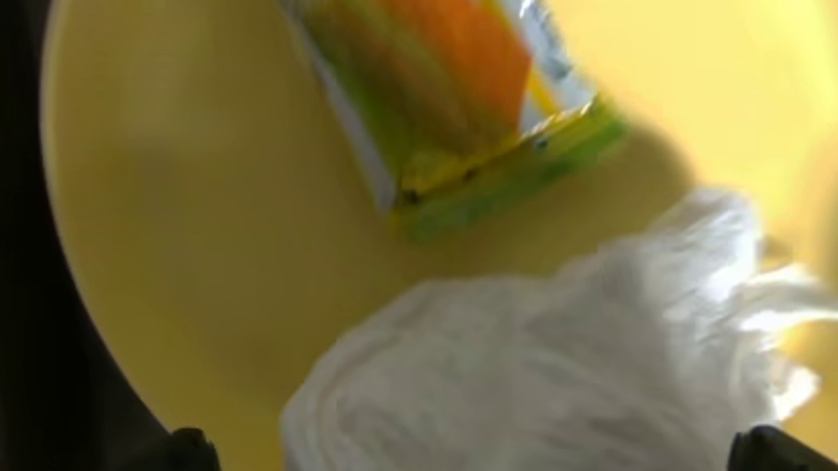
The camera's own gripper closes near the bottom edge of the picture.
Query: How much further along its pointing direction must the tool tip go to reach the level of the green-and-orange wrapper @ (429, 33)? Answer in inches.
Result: about 2.4 inches
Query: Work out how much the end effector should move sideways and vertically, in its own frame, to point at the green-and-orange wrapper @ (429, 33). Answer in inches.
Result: left 0.3 inches; up 2.0 inches
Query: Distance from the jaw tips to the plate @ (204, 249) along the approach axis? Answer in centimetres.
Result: about 4.4 centimetres
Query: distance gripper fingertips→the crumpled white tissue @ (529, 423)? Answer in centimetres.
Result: about 1.1 centimetres
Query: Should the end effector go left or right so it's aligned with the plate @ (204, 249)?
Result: left
